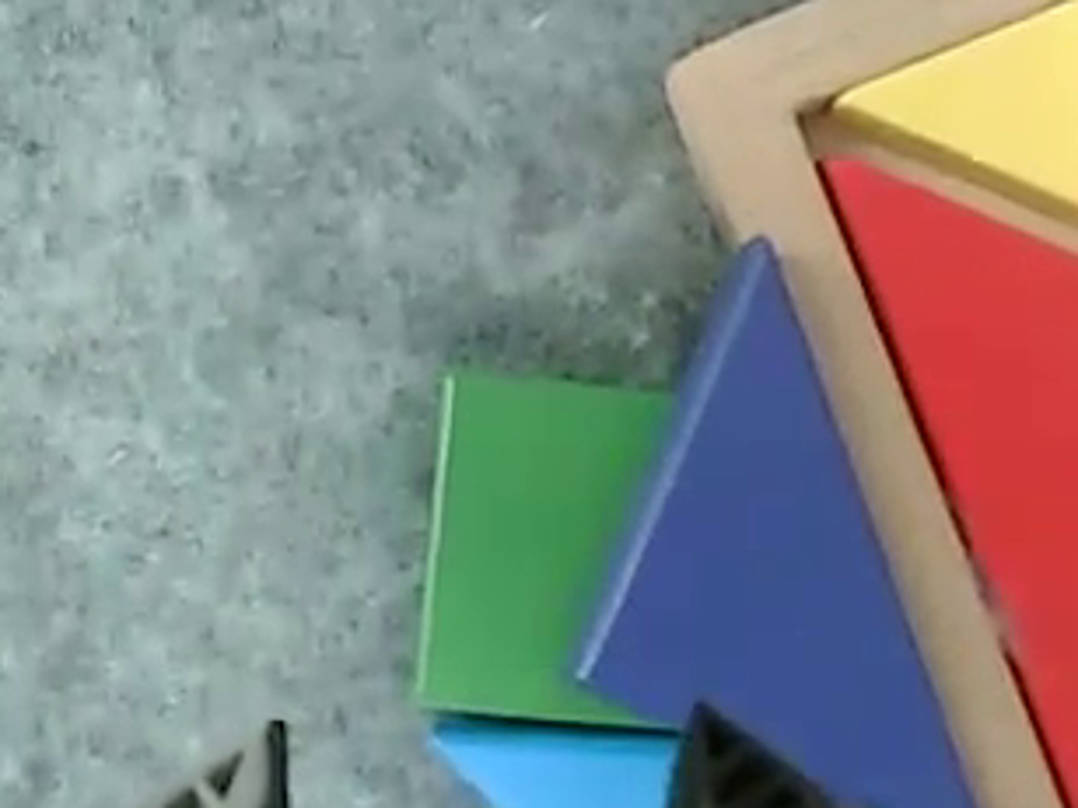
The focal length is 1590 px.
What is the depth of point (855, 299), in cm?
15.9
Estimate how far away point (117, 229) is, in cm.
18.0
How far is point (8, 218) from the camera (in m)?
0.182
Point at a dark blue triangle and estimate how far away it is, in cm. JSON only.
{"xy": [754, 606], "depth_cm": 15.3}
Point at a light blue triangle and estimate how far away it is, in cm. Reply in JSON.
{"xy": [582, 795], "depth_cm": 16.2}
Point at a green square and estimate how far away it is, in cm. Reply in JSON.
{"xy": [544, 456], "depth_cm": 16.2}
